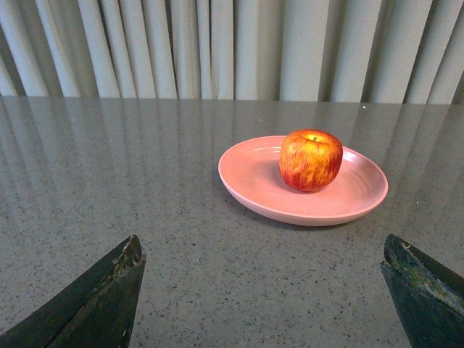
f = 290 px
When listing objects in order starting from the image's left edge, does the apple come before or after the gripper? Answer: after
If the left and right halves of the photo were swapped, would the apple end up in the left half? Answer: yes
